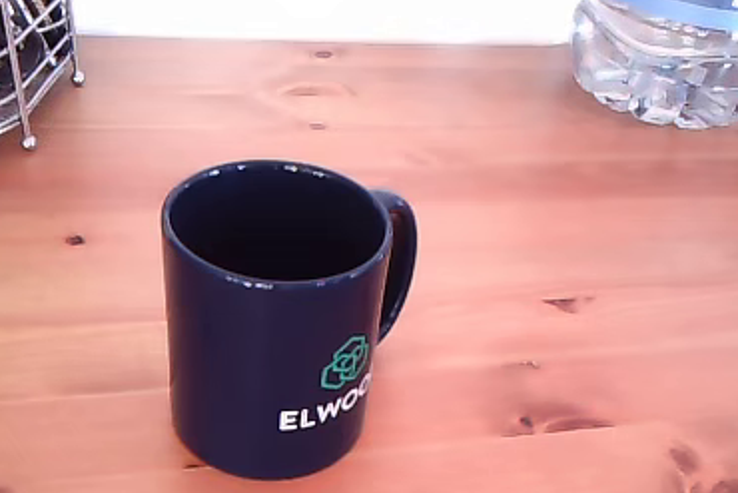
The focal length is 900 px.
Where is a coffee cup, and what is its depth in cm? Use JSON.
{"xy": [282, 318], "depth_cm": 29.6}
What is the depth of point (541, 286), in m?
0.475
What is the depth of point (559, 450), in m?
0.385
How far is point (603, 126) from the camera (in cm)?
62.9
